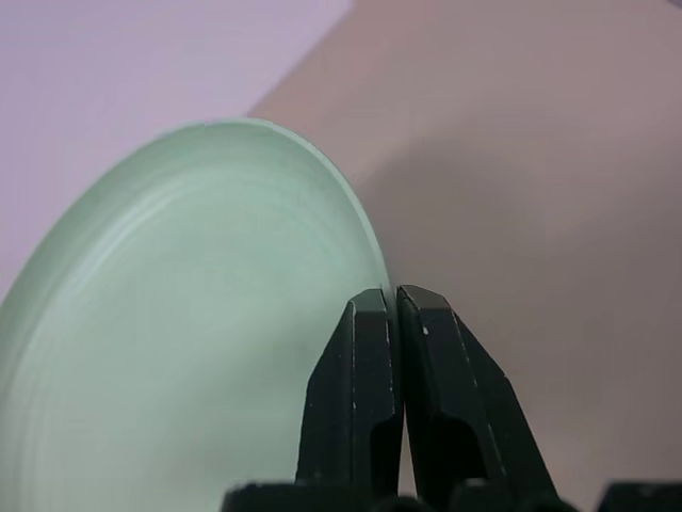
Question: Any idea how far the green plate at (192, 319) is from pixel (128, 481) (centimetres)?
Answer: 6.4 centimetres

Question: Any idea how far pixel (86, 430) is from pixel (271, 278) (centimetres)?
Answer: 10.8 centimetres

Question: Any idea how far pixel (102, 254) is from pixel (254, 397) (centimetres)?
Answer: 11.6 centimetres

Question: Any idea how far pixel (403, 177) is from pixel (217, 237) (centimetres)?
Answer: 14.2 centimetres

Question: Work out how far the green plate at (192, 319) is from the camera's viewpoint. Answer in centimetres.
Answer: 15.6 centimetres

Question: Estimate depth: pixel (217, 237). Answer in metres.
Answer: 0.161 metres

